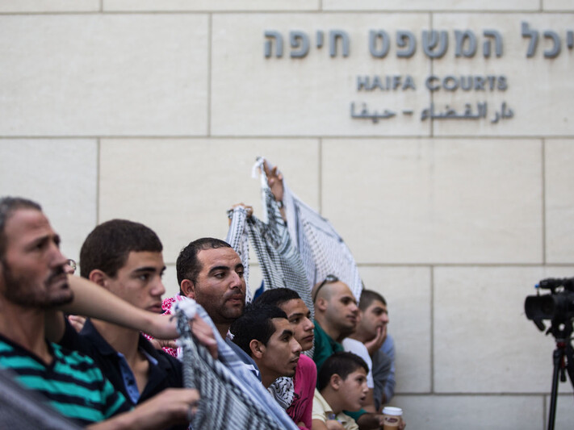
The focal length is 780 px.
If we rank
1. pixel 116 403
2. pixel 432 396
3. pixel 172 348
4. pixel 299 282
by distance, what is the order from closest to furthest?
pixel 116 403 → pixel 172 348 → pixel 299 282 → pixel 432 396

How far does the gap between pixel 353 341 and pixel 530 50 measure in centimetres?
293

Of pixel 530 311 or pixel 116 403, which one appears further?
pixel 530 311

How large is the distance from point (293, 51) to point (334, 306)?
2.41m

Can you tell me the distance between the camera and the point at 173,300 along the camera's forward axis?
3833 millimetres

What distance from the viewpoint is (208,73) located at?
21.8 feet

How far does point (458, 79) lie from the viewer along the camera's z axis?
6.57m

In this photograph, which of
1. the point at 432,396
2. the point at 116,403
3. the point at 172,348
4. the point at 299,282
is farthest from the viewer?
the point at 432,396

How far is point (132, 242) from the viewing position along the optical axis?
2.46 metres

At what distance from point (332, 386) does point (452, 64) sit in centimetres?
315

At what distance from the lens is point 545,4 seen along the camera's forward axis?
6.64 metres

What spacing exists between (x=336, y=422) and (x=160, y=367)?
7.04ft

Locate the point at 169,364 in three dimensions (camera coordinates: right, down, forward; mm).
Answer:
(-387, 490, 2564)

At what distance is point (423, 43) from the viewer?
6.59m

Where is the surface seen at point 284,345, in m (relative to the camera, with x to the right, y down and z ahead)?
(-0.01, 0.63, 3.77)

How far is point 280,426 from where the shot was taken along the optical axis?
2633 mm

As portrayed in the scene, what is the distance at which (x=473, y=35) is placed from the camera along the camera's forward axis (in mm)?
6594

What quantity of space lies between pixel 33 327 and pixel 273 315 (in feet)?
6.41

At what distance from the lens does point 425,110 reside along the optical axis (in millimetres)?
6557

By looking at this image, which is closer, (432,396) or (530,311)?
(530,311)

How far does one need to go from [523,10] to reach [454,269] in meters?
2.28

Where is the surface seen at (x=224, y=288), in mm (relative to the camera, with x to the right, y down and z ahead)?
(-286, 334, 3556)

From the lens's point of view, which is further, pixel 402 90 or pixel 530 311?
pixel 402 90
